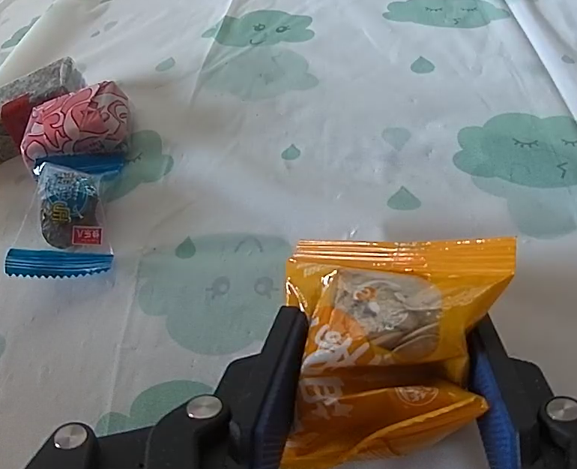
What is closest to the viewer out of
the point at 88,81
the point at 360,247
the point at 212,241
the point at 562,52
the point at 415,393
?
the point at 415,393

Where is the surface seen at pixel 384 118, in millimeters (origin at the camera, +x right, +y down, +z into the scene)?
(39, -48, 183)

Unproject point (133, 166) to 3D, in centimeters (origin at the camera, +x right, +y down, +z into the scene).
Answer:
(-6.8, -2.8, 19.0)

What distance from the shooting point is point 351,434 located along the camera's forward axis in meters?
0.09

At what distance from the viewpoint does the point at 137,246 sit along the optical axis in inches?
6.47

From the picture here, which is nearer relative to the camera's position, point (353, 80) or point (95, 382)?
point (95, 382)

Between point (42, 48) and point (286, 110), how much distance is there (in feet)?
0.72

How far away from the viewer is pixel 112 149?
191mm

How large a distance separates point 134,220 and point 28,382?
0.07 meters

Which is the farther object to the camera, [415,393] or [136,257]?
[136,257]

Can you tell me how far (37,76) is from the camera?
0.690 ft

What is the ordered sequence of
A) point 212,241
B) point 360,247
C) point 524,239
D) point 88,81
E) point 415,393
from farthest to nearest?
point 88,81 > point 212,241 > point 524,239 > point 360,247 > point 415,393

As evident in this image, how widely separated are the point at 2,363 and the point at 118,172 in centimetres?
9.3

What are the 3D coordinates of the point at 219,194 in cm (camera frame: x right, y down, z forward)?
(-2.6, -1.5, 17.2)

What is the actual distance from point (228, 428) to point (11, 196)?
18.0cm

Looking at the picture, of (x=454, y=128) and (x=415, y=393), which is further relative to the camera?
(x=454, y=128)

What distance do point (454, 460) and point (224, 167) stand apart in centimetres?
13.2

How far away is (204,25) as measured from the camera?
0.26 m

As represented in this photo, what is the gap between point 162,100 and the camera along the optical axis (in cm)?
21.6

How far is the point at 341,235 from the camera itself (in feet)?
0.50

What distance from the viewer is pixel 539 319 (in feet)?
0.40

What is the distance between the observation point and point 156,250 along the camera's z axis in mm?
162

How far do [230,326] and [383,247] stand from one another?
5.5cm
